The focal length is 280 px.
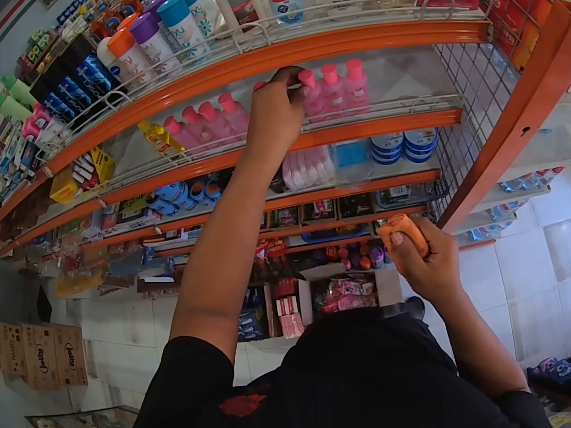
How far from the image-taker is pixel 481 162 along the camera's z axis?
44.5cm

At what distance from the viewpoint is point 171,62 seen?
0.339 metres

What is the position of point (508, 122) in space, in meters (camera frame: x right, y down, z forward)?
(0.331, -0.145, 0.316)

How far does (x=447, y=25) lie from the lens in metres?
0.260

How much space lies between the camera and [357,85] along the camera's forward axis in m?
0.405

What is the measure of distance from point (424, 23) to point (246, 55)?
235 millimetres

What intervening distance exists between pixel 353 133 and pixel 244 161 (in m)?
0.220

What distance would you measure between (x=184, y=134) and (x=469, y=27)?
0.495 metres

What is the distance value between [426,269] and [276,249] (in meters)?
0.937

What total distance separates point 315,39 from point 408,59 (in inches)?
11.66

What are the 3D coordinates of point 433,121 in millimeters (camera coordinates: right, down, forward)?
(260, -171, 440)

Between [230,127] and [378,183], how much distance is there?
0.387m

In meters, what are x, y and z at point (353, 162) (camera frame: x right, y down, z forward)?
(0.170, -0.131, 0.701)

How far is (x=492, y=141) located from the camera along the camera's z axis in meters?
0.382

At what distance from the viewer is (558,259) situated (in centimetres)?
110.7

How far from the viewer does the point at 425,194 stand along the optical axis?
846 millimetres

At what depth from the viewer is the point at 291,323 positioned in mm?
1269

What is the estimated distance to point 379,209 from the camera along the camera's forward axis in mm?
868
